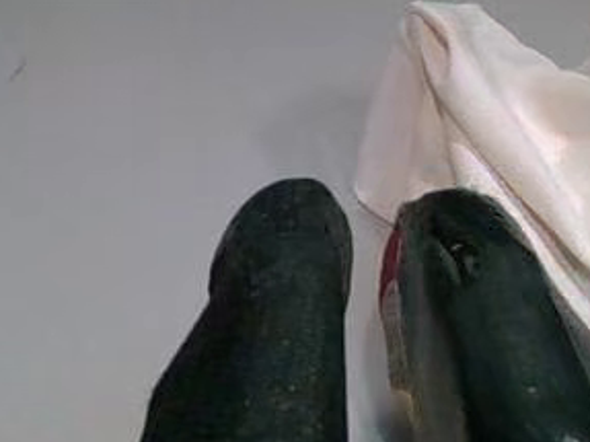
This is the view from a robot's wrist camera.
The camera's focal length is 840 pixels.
Checking: how far is point (87,161) from my camera right now? 33 centimeters.
Compute the depth of point (157,171) in camera coordinates. 32 centimeters.
Check whether the distance from the camera to point (459,15) is below 60 centimeters. Write 1 for yes and 0 for no. 1
depth from camera for point (543,161) 23 centimeters.
How far apart, point to point, are point (543,161) and point (157,414)? 18 centimeters.
What's the depth to point (165,399)? 7 centimeters.
